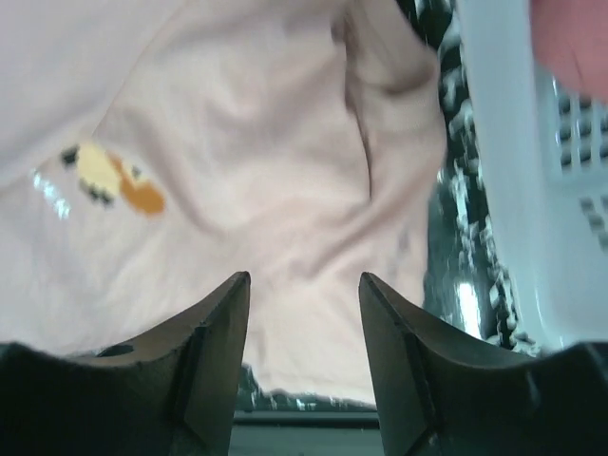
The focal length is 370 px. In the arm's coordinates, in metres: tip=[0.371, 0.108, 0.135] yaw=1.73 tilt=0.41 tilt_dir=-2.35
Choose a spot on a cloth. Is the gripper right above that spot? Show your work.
Cloth: at (191, 142)
Spot straight below the gripper: (349, 169)
Offset right in the image ≈ -0.114 m
Offset up in the image ≈ 0.011 m
Image right, in the arm's axes = (cos(yaw), sin(yaw)) = (cos(1.73), sin(1.73)) = (-0.159, 0.987)
Image up, in the arm's axes = (-sin(yaw), cos(yaw)) = (-0.987, -0.159)
Move = offset right * image right + offset up * image up = -0.114 * (-0.159, 0.987) + 0.011 * (-0.987, -0.159) = (0.007, -0.114) m
Target = tip + move = (0.371, 0.108) + (0.007, -0.114) = (0.378, -0.006) m
Length of the move = sqrt(0.007^2 + (-0.114)^2) = 0.114 m
Lined up (within 0.02 m)? 0.114 >= 0.02, so no
